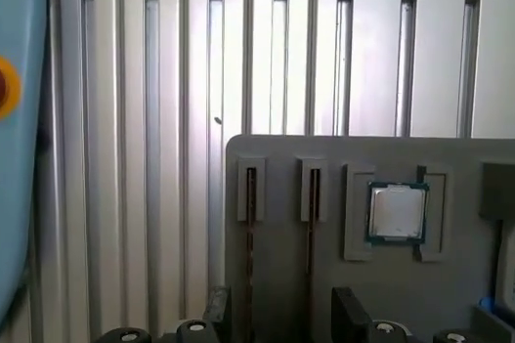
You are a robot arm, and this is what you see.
- Panning which way, left or right, would bring the square silver processor through the centre of the view before it exits?
- Right.
- Of two statements, 'the square silver processor is left of the centre' and 'the square silver processor is right of the centre', which is false, the first or the second?
- The first.
